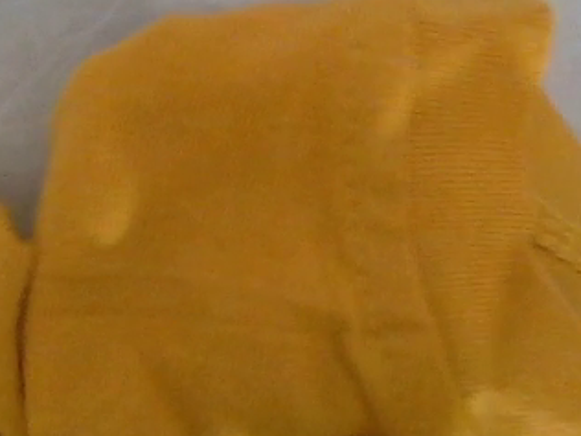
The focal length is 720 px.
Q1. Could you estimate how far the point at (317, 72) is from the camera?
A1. ~7.9 cm

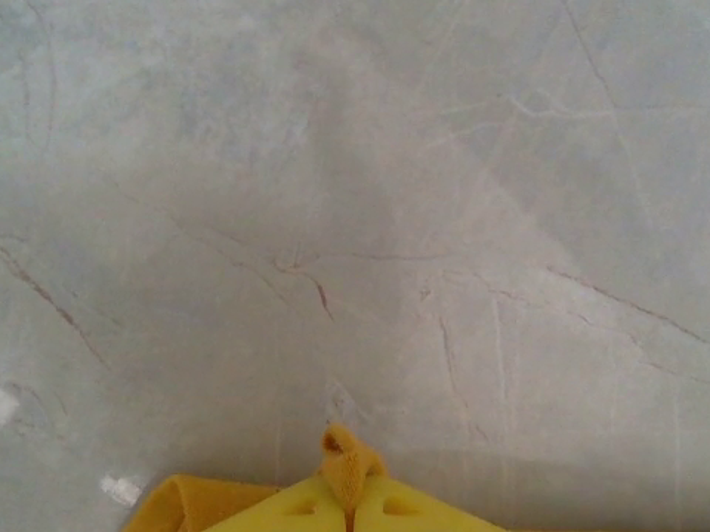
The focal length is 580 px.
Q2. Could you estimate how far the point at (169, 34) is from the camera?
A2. ~8.5 cm

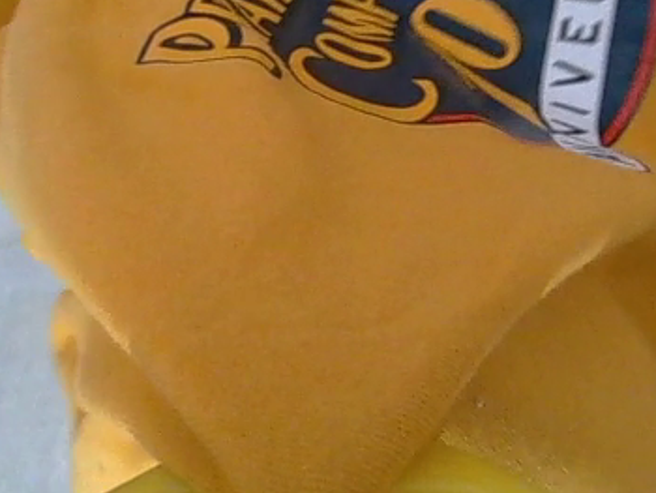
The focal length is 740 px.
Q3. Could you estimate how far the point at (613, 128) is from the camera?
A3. ~22.0 cm

